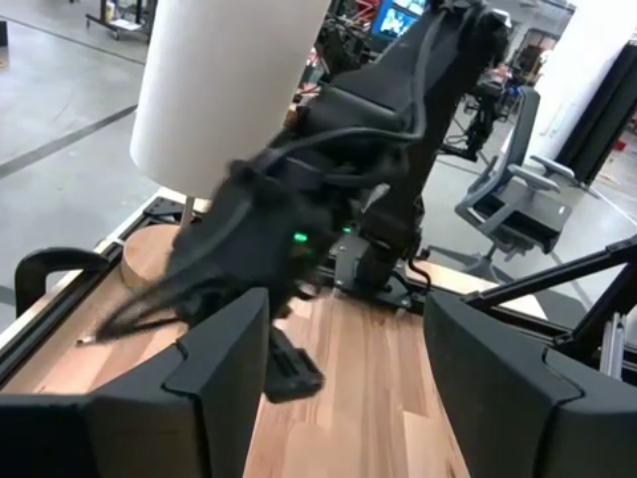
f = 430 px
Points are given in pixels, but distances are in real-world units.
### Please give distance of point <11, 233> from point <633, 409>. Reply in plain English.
Roughly 223.3cm in a straight line.

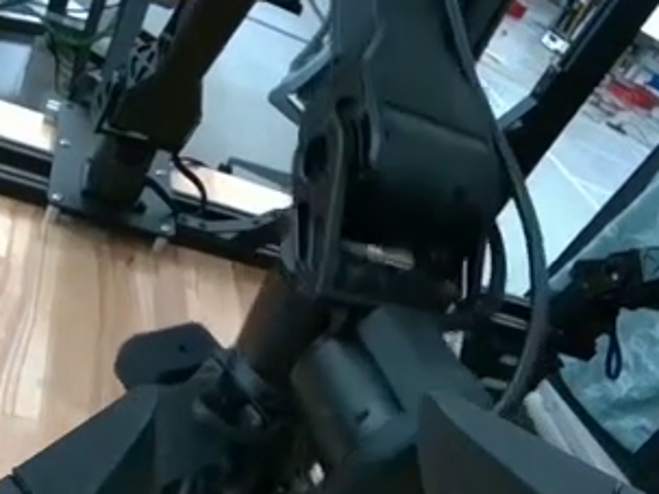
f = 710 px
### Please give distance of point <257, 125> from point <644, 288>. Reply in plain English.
Roughly 206.4cm in a straight line.

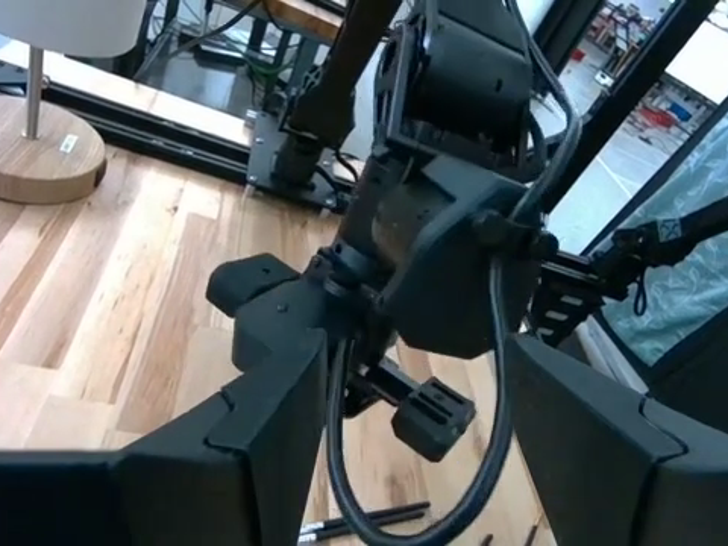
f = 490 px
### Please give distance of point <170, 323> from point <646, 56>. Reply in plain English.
Roughly 62.4cm in a straight line.

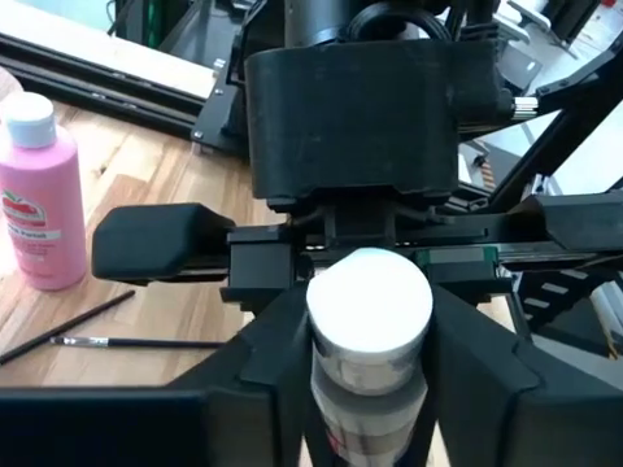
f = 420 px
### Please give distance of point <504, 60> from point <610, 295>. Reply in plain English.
Roughly 122.6cm in a straight line.

